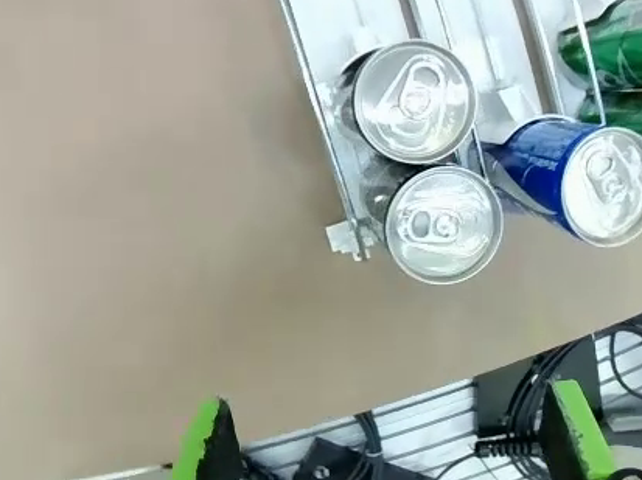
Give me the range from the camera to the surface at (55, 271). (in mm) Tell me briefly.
From where the picture was taken, the surface at (55, 271) is about 365 mm away.
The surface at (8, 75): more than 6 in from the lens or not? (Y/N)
Y
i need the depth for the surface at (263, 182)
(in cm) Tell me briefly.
The surface at (263, 182) is at a depth of 35.9 cm.
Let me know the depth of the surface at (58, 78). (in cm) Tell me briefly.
The surface at (58, 78) is at a depth of 33.7 cm.
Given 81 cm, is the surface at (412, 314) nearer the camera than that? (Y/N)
Y
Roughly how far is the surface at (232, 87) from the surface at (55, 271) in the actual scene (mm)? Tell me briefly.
Taking depth into account, the surface at (232, 87) and the surface at (55, 271) are 176 mm apart.
